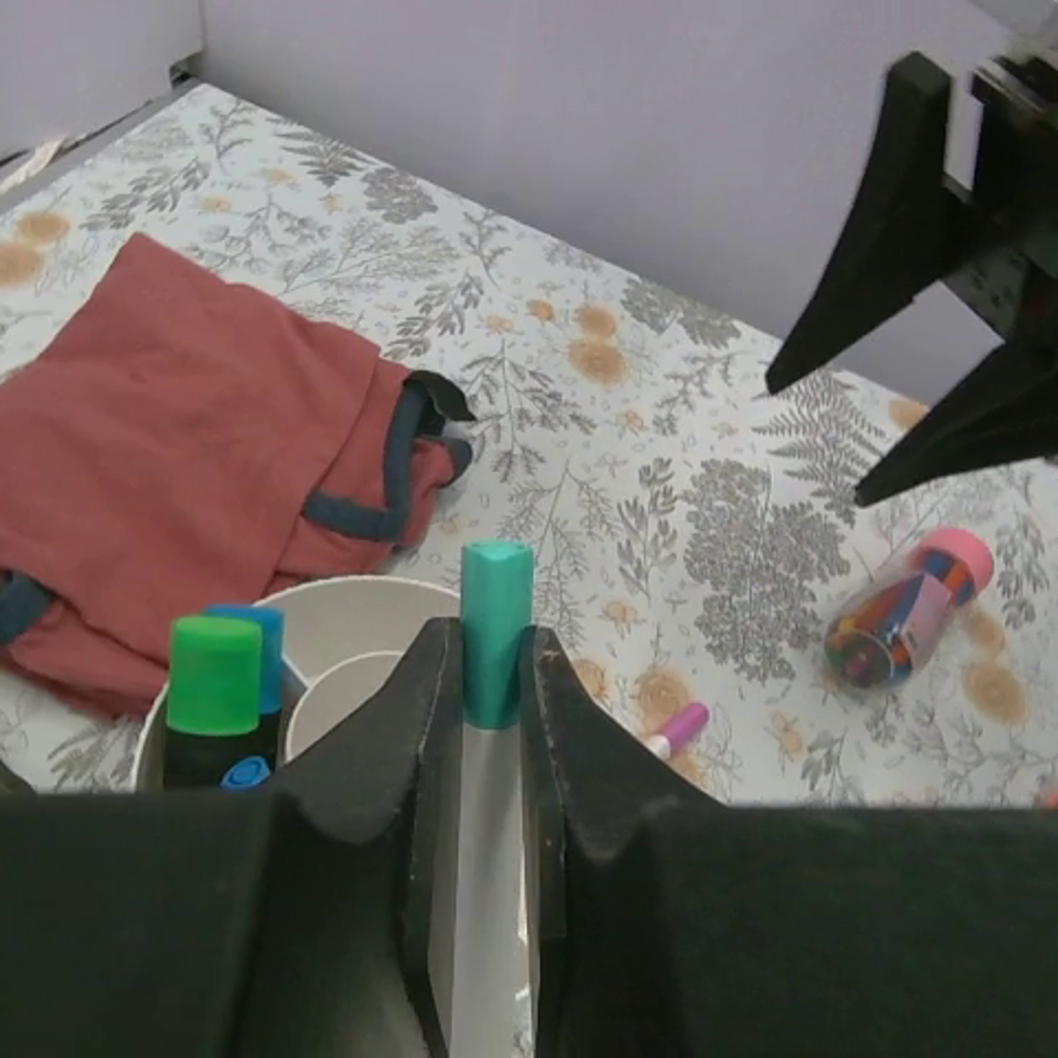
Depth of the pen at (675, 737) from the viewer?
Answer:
15.7 in
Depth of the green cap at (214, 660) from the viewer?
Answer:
10.0 in
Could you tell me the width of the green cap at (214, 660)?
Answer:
1.0 in
